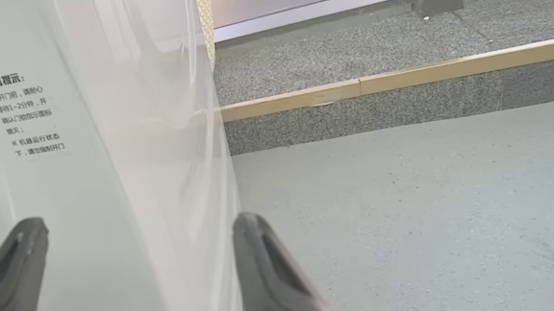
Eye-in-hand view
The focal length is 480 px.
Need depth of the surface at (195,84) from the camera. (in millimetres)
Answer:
About 540 mm
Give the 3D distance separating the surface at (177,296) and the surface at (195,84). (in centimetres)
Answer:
About 27.6 cm
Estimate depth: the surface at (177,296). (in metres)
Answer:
About 0.333 m
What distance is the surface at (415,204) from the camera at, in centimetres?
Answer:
About 84.5 cm
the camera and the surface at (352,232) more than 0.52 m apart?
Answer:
Yep
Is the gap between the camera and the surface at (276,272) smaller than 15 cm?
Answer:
Yep
